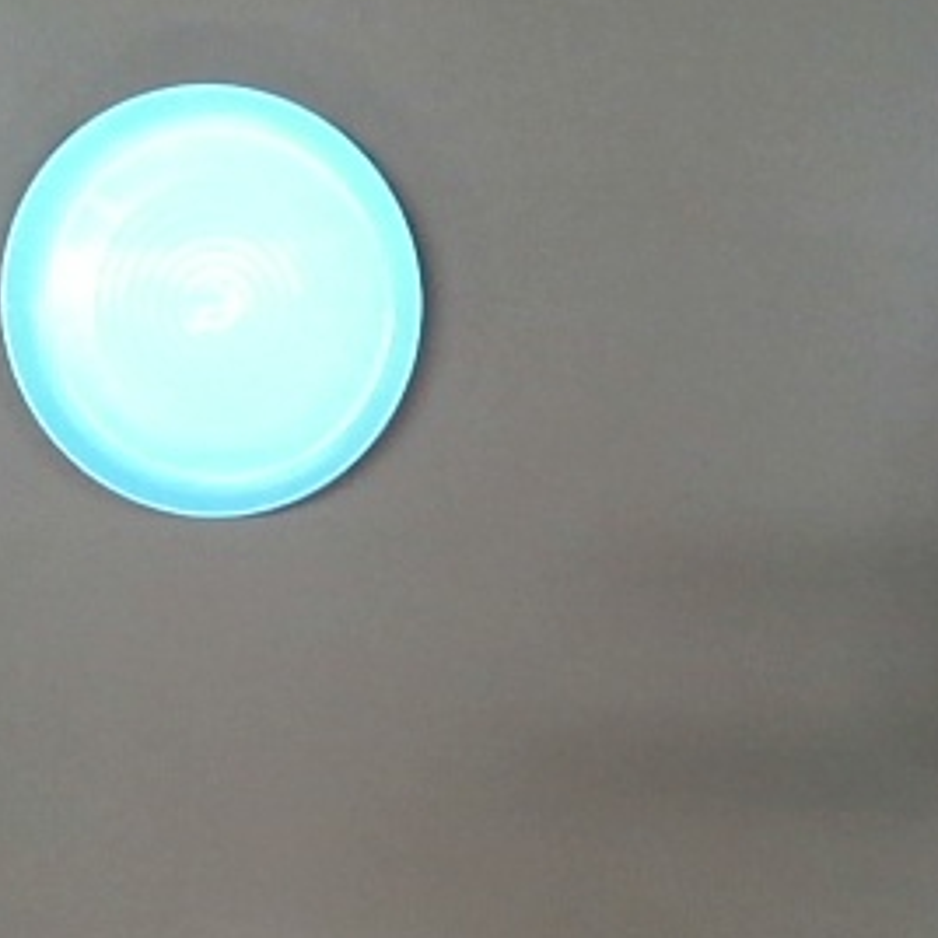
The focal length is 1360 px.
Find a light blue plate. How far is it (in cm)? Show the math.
Position in the image: (211, 302)
Edge pixels: (211, 85), (211, 516)
Size in the image = 516 − 85 = 431 px
True size ≈ 18.5 cm
Depth = focal length × true size ÷ size in the image = 1360 × 18.5 ÷ 431 = 58.4 cm
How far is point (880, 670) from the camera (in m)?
0.637
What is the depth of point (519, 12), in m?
0.586
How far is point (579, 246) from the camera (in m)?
0.604
